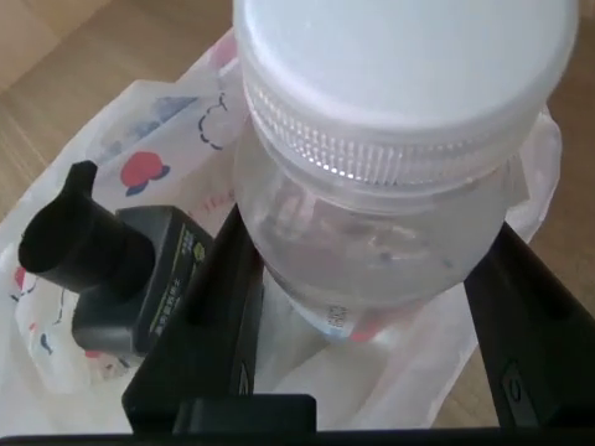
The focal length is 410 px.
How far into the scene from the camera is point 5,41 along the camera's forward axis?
45.8cm

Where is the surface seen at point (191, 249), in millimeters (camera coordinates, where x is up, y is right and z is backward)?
(-11, -45, -176)

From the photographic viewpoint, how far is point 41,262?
139 mm

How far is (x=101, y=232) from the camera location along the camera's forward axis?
14.6 centimetres

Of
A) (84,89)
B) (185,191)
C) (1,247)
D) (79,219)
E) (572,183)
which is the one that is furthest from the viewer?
(84,89)

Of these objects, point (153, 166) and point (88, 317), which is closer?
point (88, 317)

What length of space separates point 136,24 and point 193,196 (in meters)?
0.29

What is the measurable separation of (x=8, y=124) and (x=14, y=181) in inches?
3.76

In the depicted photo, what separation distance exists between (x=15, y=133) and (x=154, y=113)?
0.26 m

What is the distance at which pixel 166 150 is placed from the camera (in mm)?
257

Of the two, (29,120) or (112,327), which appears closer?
(112,327)

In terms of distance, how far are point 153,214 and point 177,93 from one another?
0.13m

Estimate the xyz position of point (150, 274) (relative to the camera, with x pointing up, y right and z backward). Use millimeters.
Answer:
(-20, -56, -159)

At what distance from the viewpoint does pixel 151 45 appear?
0.43 m

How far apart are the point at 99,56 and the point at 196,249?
371 millimetres

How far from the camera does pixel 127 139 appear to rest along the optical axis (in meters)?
0.24

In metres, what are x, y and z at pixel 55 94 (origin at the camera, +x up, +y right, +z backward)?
(0.134, -0.252, -0.436)

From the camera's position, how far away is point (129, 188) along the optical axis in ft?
0.79

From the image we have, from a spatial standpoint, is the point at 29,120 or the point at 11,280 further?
the point at 29,120

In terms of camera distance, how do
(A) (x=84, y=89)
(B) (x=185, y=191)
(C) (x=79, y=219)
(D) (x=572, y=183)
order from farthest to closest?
1. (A) (x=84, y=89)
2. (B) (x=185, y=191)
3. (D) (x=572, y=183)
4. (C) (x=79, y=219)

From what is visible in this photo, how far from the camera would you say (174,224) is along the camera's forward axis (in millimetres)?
167

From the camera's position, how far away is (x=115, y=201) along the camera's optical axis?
23.8cm
